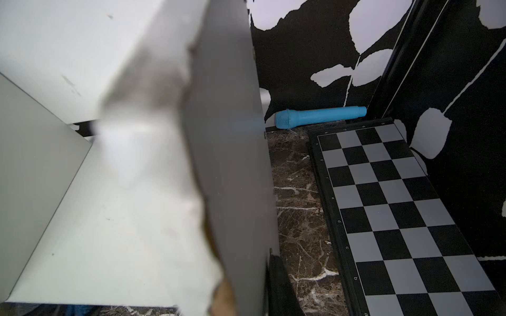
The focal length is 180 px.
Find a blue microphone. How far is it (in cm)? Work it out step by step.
Pixel: (320, 116)
Opposite edges: (274, 119), (365, 115)
Span in pixels = sqrt((365 - 274)^2 + (119 - 115)^2) = 91 px
Real span: about 23.6 cm
Distance = focal length * real span / span in pixels = 180 * 23.6 / 91 = 46.7 cm
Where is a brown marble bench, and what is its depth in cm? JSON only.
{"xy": [298, 208], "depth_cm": 37.0}
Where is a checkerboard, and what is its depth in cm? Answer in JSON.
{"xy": [397, 205], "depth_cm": 30.1}
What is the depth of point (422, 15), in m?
0.291
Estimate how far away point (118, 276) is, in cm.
12.8
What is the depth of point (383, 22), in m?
0.319
